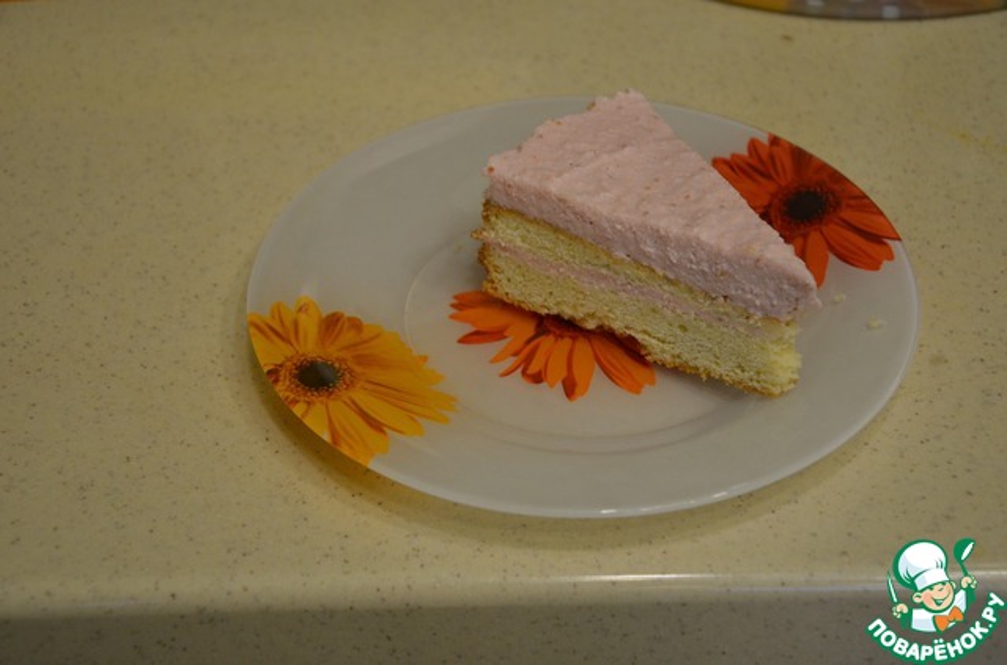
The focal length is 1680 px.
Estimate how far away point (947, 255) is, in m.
0.53
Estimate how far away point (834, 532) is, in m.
0.45
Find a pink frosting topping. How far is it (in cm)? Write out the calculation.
Location: (650, 205)
Edge pixels: (527, 139), (817, 299)
Size in the image = √((817 − 527)² + (299 − 139)²) = 331 px
Actual size ≈ 9.8 cm
Depth = focal length × actual size / size in the image = 1680 × 9.8 / 331 = 49.7 cm
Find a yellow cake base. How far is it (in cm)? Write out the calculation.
Location: (634, 304)
Edge pixels: (474, 235), (795, 373)
Size in the image = √((795 − 474)² + (373 − 235)²) = 349 px
Actual size ≈ 10.6 cm
Depth = focal length × actual size / size in the image = 1680 × 10.6 / 349 = 51.0 cm
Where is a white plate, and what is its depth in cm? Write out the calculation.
Location: (531, 428)
Edge pixels: (271, 235), (847, 437)
Size in the image = √((847 − 271)² + (437 − 235)²) = 610 px
Actual size ≈ 17.7 cm
Depth = focal length × actual size / size in the image = 1680 × 17.7 / 610 = 48.7 cm
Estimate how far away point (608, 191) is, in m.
0.50
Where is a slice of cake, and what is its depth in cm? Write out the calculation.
Location: (642, 246)
Edge pixels: (497, 154), (800, 359)
Size in the image = √((800 − 497)² + (359 − 154)²) = 366 px
Actual size ≈ 10.9 cm
Depth = focal length × actual size / size in the image = 1680 × 10.9 / 366 = 50.0 cm
